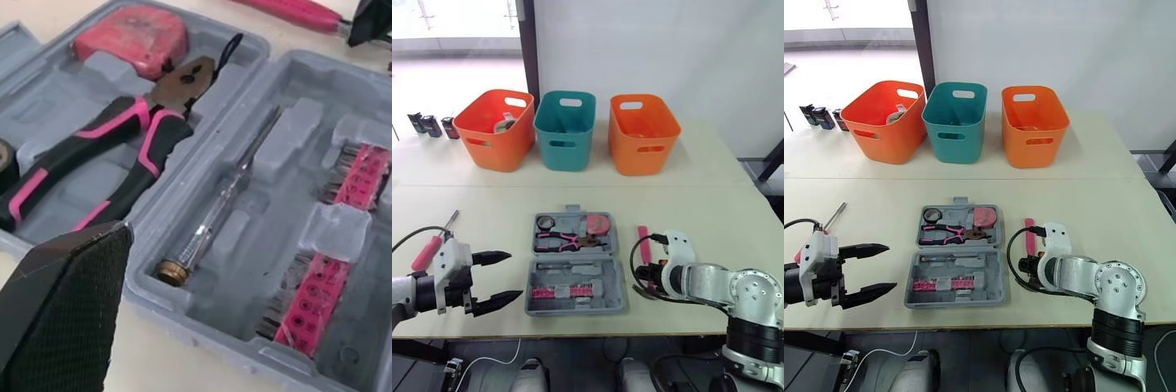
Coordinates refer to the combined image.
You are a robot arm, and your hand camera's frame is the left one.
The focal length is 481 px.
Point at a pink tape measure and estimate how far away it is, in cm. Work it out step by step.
Pixel: (132, 36)
Opposite edges: (90, 25), (187, 52)
Size in the image = sqrt((187 - 90)**2 + (52 - 25)**2) = 101 px
Real size ~ 6.3 cm
Distance = focal length * real size / size in the image = 481 * 6.3 / 101 = 30.0 cm
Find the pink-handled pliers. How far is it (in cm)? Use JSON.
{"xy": [85, 145], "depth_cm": 24.4}
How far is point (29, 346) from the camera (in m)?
0.061
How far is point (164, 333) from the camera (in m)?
0.197
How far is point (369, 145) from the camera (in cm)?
25.8
